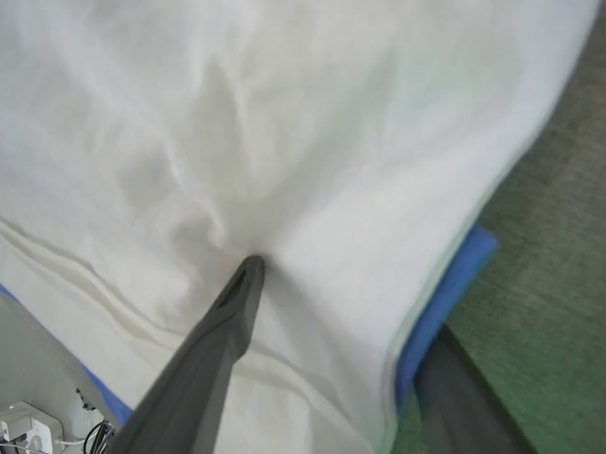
> Need depth of the surface at (x=522, y=335) from the camera. [centimetres] A rough figure will do.
8
> How far is the surface at (x=553, y=343) from me, looking through this camera? [centimetres] A rough figure will do.
7
> Estimate the camera's range to the surface at (x=551, y=343). [centimetres] A rough figure will do.
7
> Judging by depth only, is the surface at (x=569, y=318) nearer to the viewer than the surface at (x=16, y=136)? Return a boolean.
true
> How far away from the viewer does the surface at (x=519, y=331) sit? [centimetres] A rough figure will do.
8
> Can you measure the surface at (x=16, y=136) to the surface at (x=522, y=335)? [centimetres] A rough figure will do.
23
